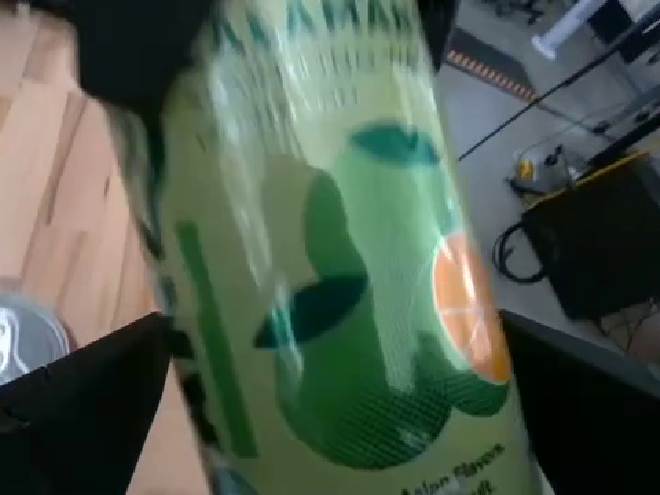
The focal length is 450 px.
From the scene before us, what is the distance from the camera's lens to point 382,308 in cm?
7.1

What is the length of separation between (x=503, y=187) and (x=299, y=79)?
269.4 cm

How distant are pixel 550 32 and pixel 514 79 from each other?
110.6cm

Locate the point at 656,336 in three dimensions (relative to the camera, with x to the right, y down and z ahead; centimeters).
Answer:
(158.6, 43.4, 230.2)

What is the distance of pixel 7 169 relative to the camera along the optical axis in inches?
13.67

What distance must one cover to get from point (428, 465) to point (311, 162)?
5.1cm

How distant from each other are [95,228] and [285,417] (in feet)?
1.155

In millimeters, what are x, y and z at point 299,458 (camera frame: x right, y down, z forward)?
(-5, 34, 72)

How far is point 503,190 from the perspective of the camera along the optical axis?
255.8 centimetres

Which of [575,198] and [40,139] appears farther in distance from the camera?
[575,198]

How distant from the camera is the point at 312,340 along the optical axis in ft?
0.230

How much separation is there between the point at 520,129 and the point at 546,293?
1.329 meters

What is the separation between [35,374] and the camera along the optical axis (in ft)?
0.223

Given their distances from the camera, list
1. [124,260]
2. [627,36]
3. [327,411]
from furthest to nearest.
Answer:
[627,36] > [124,260] > [327,411]

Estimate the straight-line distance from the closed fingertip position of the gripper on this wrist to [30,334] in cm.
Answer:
12.5

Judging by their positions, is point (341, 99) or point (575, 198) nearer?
point (341, 99)

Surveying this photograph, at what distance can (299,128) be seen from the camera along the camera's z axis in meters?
0.070

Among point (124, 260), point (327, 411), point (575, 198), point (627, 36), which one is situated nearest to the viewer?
point (327, 411)

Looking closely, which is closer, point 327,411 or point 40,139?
point 327,411

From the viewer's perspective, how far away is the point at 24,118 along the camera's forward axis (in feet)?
1.235

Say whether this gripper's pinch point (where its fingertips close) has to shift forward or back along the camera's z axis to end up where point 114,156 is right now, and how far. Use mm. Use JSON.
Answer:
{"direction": "forward", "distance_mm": 298}

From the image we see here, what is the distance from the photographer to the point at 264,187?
0.070 meters

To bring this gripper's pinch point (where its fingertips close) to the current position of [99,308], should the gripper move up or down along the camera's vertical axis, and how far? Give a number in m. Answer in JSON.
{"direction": "down", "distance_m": 0.029}

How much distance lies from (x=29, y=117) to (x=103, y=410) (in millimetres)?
414

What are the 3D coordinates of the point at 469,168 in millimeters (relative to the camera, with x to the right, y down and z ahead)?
(751, -429, 2496)

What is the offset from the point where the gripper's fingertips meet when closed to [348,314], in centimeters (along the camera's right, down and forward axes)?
(0.2, -0.9, -3.9)

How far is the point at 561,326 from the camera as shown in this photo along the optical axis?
7.126 ft
